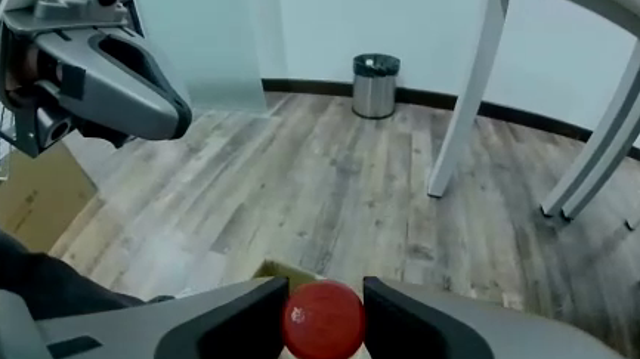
The scene depth at the steel bin is 106 centimetres.
To fit around the steel bin, the fingers should spread 22 centimetres.
As far as I can tell, the red cap is 9 centimetres from the camera.
